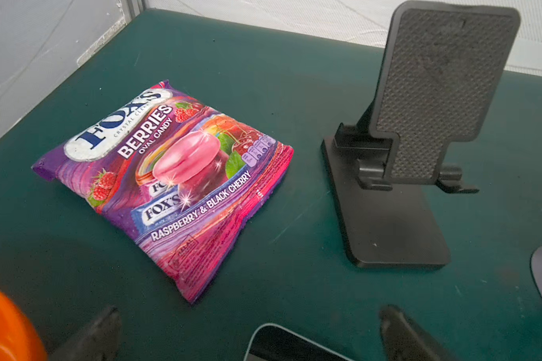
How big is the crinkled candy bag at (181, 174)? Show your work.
Actual size ≈ 13.7 cm
Endpoints: (110, 114), (242, 226)
Apparent size = √((242 - 110)² + (226 - 114)²) = 173 px
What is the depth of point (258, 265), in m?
0.18
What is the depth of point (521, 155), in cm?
25.9
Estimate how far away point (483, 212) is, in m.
0.22
